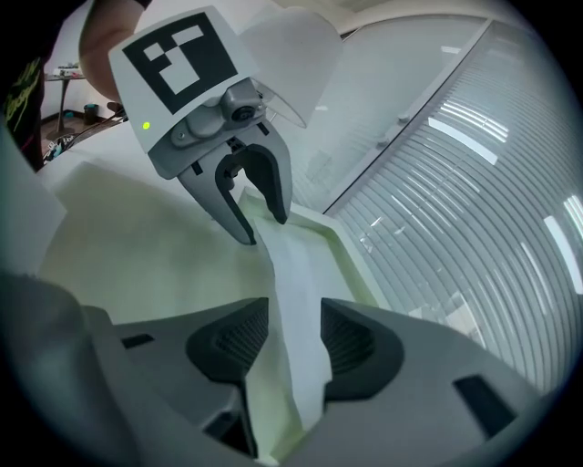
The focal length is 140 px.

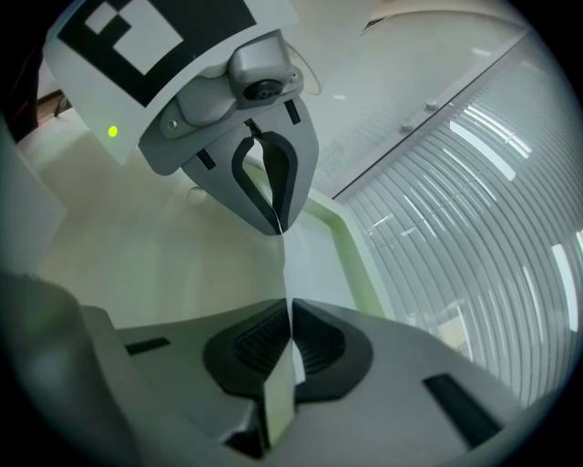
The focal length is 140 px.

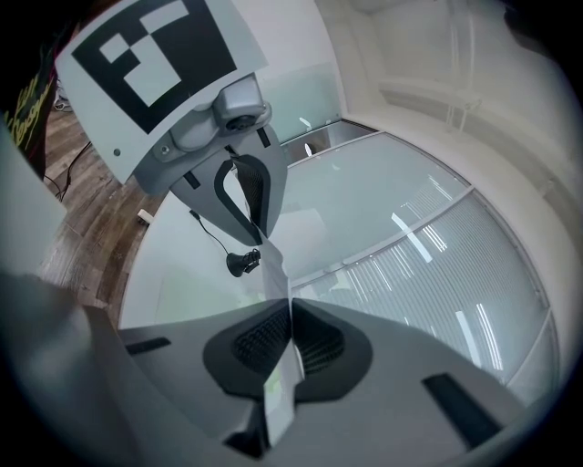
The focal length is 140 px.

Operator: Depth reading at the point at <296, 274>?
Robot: I'd say 59.8 cm.
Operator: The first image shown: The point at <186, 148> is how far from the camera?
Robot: Maybe 7.5 cm.
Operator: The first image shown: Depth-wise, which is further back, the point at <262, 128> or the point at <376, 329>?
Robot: The farther one is the point at <262, 128>.
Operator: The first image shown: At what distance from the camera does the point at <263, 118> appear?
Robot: The camera is 10.0 cm from the point at <263, 118>.
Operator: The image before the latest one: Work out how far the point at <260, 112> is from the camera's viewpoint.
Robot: About 6.7 cm from the camera.
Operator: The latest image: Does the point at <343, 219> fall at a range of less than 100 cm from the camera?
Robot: yep
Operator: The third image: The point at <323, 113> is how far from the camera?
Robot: About 136.2 cm from the camera.
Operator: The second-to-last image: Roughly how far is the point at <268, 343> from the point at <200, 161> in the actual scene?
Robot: Estimated: 12.5 cm.
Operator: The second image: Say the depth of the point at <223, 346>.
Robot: It's 4.4 cm away.
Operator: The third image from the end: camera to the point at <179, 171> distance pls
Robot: Around 7.7 cm.
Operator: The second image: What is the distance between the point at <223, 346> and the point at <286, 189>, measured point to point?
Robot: It's about 11.7 cm.
